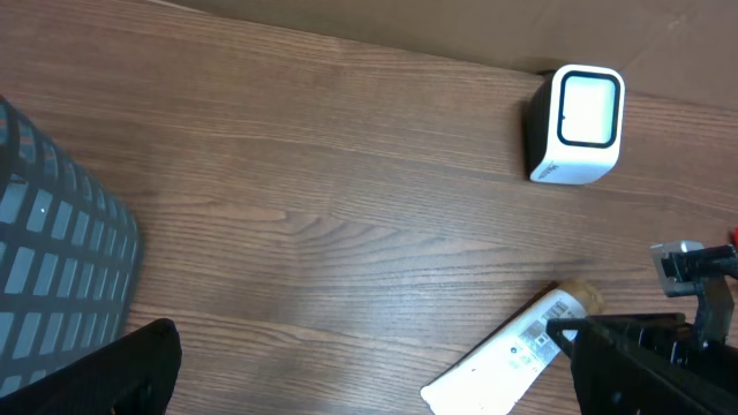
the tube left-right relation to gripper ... right
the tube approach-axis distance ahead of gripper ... 21 cm
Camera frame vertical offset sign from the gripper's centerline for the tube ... down
